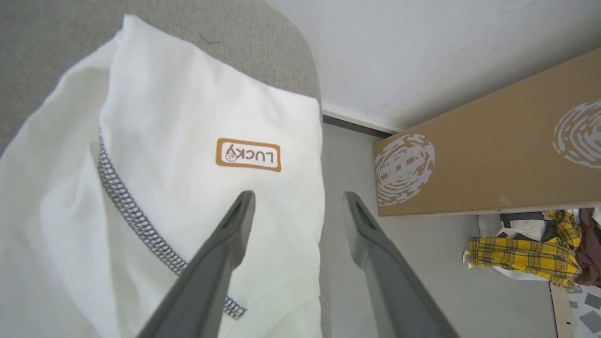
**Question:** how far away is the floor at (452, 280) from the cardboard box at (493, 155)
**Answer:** The estimated distance from the floor at (452, 280) to the cardboard box at (493, 155) is 529 mm.

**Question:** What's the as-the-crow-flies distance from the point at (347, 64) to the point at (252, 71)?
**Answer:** The Euclidean distance from the point at (347, 64) to the point at (252, 71) measures 324 mm.

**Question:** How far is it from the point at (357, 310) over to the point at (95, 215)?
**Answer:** The straight-line distance between the point at (357, 310) and the point at (95, 215) is 637 mm.

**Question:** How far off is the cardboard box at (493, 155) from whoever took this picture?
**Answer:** The camera is separated from the cardboard box at (493, 155) by 490 mm.

